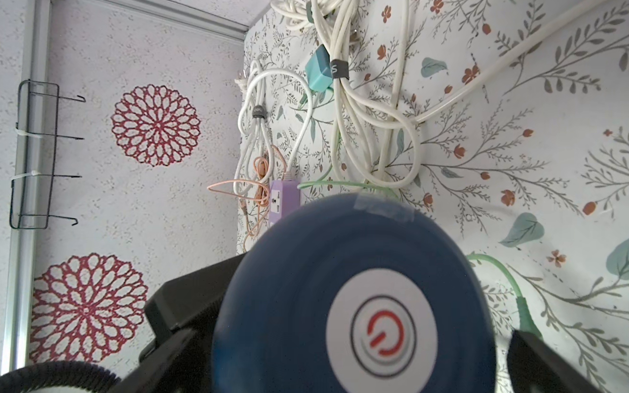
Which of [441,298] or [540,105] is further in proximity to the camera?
[540,105]

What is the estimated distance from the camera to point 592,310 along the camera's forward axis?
18.4 cm

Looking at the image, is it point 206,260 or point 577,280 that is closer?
point 577,280

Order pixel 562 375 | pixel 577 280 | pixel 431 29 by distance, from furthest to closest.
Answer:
pixel 431 29 → pixel 577 280 → pixel 562 375

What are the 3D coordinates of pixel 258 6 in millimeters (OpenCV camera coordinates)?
(-122, -400, 712)

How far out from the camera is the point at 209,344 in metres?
0.16

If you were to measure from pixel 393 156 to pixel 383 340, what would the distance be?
277 millimetres

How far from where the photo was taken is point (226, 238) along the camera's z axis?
0.86 metres

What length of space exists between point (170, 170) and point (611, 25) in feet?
2.63

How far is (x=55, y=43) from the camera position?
2.190 feet

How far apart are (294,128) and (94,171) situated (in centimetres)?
44.9

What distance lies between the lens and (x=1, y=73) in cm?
63.8

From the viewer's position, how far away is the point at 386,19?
34.2cm

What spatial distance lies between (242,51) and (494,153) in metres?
0.76

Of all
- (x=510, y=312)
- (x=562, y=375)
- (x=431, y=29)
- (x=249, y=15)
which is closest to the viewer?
(x=562, y=375)

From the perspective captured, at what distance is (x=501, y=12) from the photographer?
22.8 cm

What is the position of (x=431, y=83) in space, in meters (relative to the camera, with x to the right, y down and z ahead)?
(0.114, -0.103, 0.291)

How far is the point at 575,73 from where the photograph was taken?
18.6 centimetres

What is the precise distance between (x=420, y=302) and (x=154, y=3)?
84.7 cm

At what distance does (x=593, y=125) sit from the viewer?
179 mm

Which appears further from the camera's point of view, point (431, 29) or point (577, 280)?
point (431, 29)

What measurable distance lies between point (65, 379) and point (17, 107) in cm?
70.2

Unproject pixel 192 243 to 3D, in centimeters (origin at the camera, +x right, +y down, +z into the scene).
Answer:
(-28.3, 10.1, 82.4)
